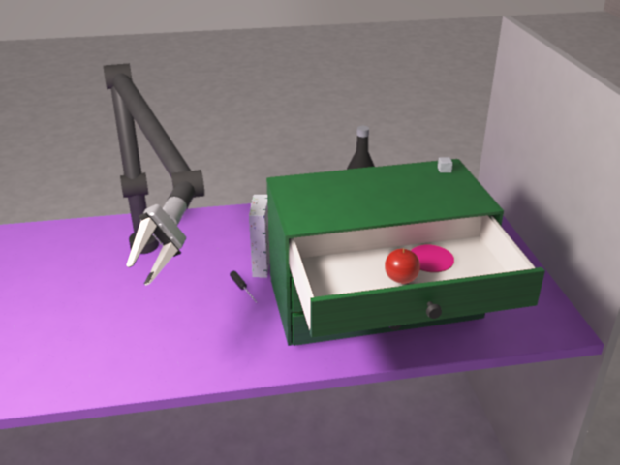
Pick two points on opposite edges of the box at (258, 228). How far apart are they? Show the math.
Actual size ≈ 20.0 cm
Opposite edges: (257, 195), (261, 276)
Size in pixels = √((261 − 257)² + (276 − 195)²) = 81 px
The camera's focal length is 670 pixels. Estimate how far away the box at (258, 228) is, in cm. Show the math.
Depth = focal length × actual size ÷ size in pixels = 670 × 20.0 ÷ 81 = 165.4 cm
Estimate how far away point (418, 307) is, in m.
1.208
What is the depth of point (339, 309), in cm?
117.2
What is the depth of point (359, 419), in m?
2.164
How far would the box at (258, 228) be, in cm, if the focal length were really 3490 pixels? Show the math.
Depth = focal length × actual size ÷ size in pixels = 3490 × 20.0 ÷ 81 = 861.7 cm
